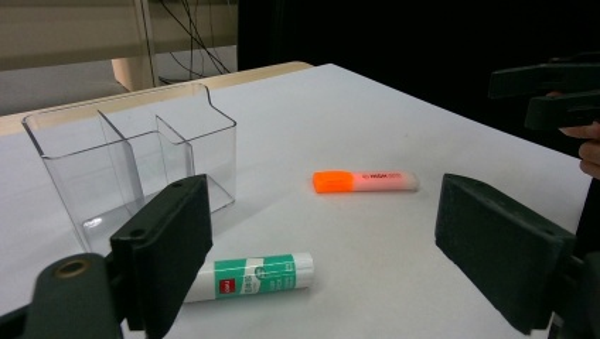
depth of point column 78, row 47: Approx. 1.376m.
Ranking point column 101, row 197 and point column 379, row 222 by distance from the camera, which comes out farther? Point column 379, row 222.
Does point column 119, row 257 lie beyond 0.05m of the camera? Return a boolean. True
